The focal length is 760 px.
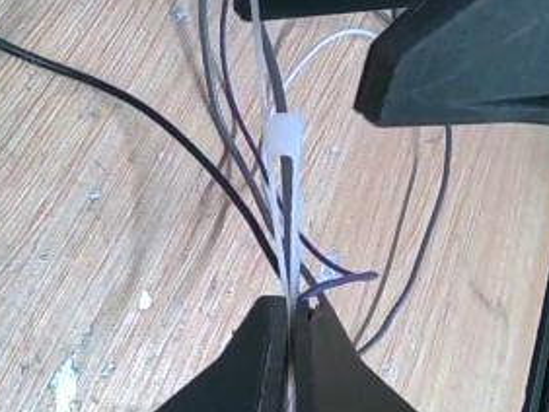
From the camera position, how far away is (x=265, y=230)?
0.874 feet

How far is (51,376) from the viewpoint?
0.203 meters

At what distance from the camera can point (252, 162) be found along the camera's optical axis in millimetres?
266

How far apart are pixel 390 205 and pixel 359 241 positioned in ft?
0.091

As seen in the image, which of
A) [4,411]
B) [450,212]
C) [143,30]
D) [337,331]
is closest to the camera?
[337,331]

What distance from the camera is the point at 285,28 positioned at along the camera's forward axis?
28.7 cm

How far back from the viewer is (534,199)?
42.2 cm

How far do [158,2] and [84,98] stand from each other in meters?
0.044

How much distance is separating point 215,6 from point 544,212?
25.3 cm

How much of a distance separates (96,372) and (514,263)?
0.847ft

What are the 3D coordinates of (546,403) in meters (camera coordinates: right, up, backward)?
(0.148, -0.107, -0.407)

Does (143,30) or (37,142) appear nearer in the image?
(37,142)

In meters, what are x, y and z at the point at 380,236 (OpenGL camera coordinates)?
(0.044, -0.013, -0.316)

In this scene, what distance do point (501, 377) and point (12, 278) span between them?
26.5cm

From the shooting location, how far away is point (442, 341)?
1.127ft

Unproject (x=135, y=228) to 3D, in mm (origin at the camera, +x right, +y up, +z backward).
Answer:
(-41, -7, -228)

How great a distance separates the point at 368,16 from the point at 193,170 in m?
0.124

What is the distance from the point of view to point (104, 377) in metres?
0.215

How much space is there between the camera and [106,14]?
0.229 metres

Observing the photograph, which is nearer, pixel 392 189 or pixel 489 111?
pixel 489 111

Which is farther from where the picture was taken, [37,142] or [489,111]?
[37,142]

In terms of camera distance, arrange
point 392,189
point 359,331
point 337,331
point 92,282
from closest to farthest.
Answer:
point 337,331 → point 92,282 → point 359,331 → point 392,189

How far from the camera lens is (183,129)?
0.808 ft
